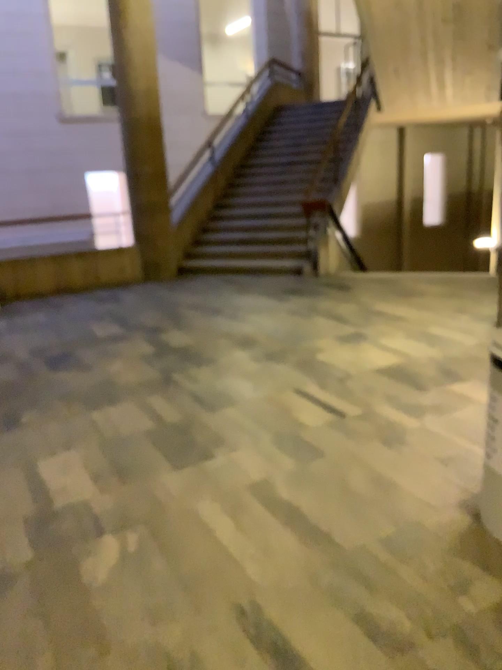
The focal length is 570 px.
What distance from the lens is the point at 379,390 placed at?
349 centimetres

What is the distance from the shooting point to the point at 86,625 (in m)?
1.77

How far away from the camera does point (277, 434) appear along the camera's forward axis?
2977 mm

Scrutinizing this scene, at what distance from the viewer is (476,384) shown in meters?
3.48

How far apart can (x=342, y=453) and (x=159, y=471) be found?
0.88m

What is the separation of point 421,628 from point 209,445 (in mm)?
1438

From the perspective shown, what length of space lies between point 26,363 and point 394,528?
3.16 meters

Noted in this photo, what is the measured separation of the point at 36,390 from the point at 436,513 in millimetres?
2671

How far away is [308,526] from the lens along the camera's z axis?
2.21m

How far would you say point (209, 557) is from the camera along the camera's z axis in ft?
6.75

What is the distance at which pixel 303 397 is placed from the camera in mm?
3426

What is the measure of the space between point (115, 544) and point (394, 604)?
1033mm

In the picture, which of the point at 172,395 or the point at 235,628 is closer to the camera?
the point at 235,628

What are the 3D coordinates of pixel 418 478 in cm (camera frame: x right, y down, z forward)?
(74, 66, 249)

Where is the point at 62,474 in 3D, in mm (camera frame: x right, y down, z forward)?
(-888, 692, 2697)

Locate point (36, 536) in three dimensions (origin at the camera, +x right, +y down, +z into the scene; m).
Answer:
(-0.84, 0.82, 2.23)

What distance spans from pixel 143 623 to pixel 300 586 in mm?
517

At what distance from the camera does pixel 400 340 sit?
443 centimetres

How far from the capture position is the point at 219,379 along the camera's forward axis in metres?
3.79
